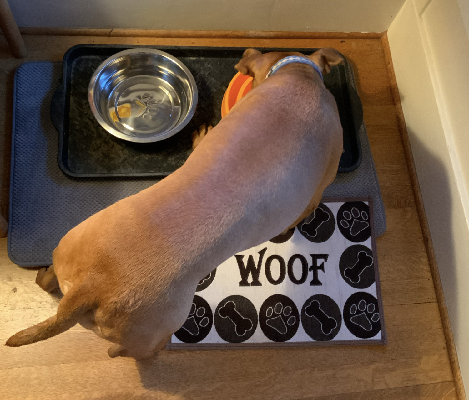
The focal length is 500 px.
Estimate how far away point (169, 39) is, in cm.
138.7
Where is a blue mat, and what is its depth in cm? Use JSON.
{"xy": [87, 197], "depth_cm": 123.6}
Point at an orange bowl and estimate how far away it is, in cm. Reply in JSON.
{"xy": [235, 91], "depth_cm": 124.5}
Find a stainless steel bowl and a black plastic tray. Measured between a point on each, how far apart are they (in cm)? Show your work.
Stainless steel bowl: at (142, 95), depth ~ 129.4 cm
Black plastic tray: at (172, 150), depth ~ 128.1 cm
Gap in the image plane ~ 16.5 cm
Depth gap = 129.4 - 128.1 = 1.3 cm
Straight-line distance = sqrt(gap in the image plane**2 + depth gap**2) = sqrt(16.5**2 + 1.3**2) = 16.6 cm
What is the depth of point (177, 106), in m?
1.296
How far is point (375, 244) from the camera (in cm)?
126.7
